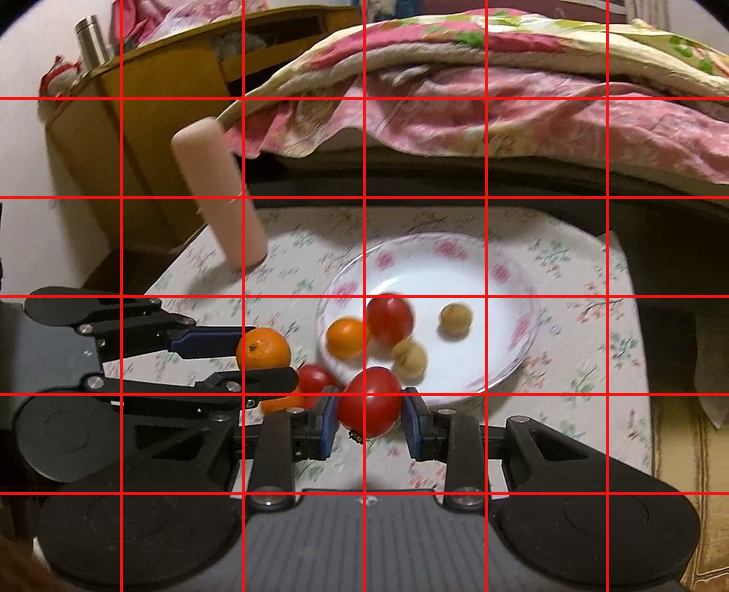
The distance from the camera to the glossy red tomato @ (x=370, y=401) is 14.0 cm.
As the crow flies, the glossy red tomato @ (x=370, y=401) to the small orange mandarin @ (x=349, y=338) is 11.6 cm.
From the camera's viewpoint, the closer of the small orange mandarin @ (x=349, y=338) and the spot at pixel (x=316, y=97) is the small orange mandarin @ (x=349, y=338).
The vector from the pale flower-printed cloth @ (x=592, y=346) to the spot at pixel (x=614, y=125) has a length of 23.2 cm.
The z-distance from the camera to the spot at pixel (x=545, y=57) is 26.1 cm.
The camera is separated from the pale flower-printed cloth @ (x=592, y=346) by 24.6 cm.
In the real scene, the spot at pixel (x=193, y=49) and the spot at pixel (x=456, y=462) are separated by 99.5 cm, point to point.
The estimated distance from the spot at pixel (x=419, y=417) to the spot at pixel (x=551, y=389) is 17.6 cm.
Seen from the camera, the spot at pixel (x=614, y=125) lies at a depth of 24.3 cm.
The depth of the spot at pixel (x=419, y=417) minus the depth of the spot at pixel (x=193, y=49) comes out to -47.1 cm.
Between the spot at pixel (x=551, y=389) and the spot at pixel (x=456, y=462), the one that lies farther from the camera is the spot at pixel (x=551, y=389).
